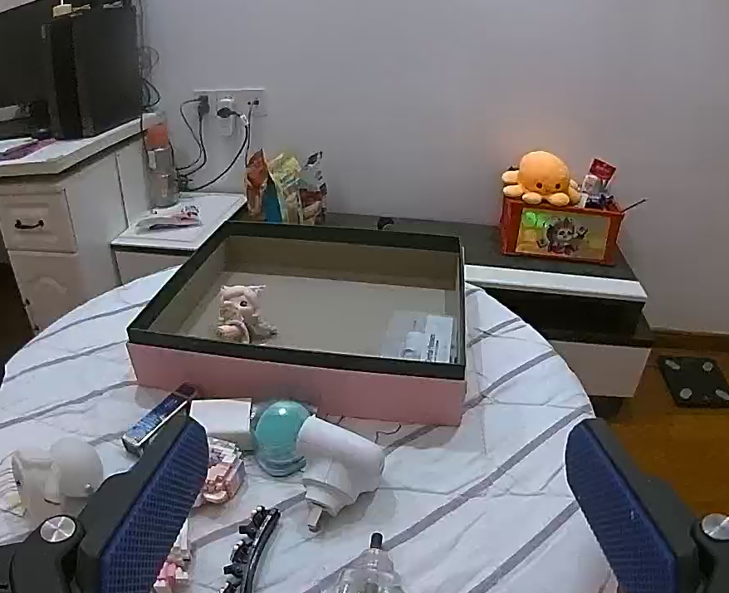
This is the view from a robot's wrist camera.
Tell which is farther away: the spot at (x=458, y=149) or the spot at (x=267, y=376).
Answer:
the spot at (x=458, y=149)
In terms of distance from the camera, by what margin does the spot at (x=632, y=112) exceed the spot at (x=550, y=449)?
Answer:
36.9 inches
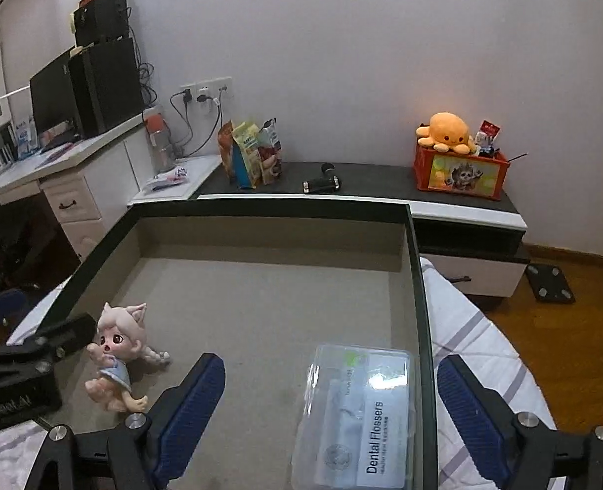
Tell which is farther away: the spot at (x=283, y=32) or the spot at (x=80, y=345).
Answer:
the spot at (x=283, y=32)
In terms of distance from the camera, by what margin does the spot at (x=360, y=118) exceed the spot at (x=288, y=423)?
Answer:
37.1 inches
